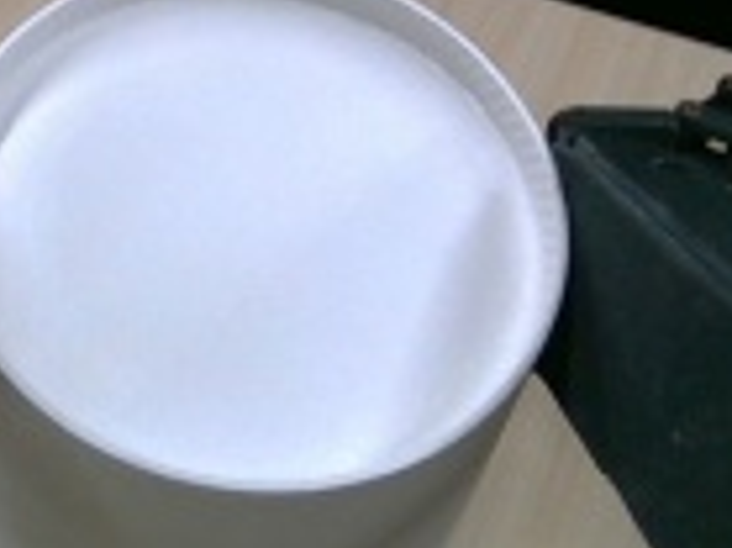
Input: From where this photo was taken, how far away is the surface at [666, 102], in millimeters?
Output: 553
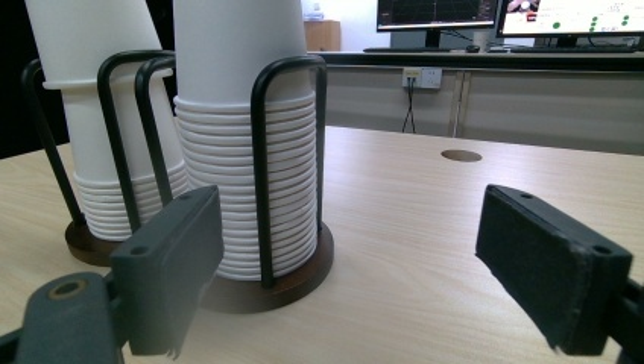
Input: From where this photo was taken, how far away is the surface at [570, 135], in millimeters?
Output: 1375
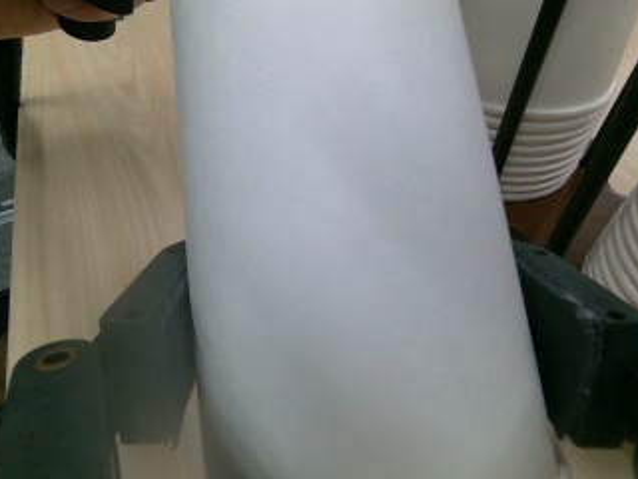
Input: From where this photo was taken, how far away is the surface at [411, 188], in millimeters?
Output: 63
